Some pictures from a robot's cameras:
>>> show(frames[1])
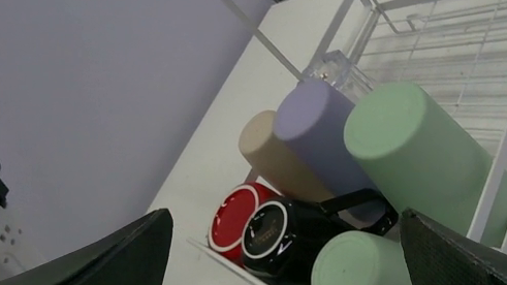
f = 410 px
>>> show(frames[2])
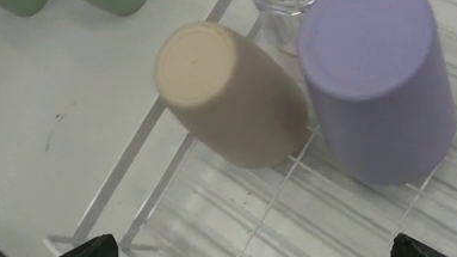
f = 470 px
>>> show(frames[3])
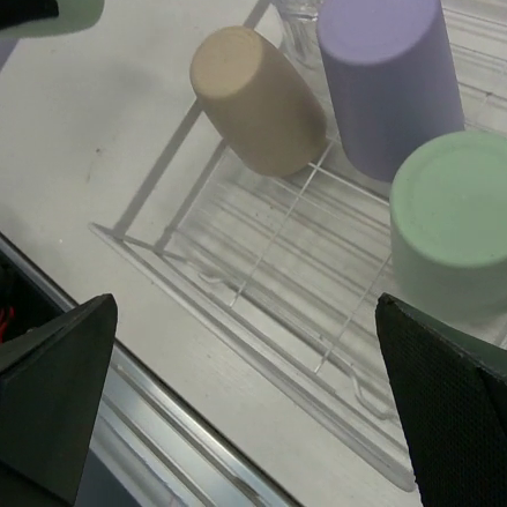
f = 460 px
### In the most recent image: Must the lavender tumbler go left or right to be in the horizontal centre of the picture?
Left

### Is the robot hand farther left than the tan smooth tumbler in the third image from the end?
No

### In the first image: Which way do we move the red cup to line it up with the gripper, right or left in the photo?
Right

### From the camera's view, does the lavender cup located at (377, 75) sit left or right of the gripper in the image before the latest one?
Right

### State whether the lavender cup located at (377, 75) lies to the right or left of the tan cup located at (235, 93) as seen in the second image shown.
Right

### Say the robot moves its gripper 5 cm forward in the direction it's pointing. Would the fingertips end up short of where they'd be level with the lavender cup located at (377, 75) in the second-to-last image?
Yes

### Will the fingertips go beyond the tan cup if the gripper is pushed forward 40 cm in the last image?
Yes

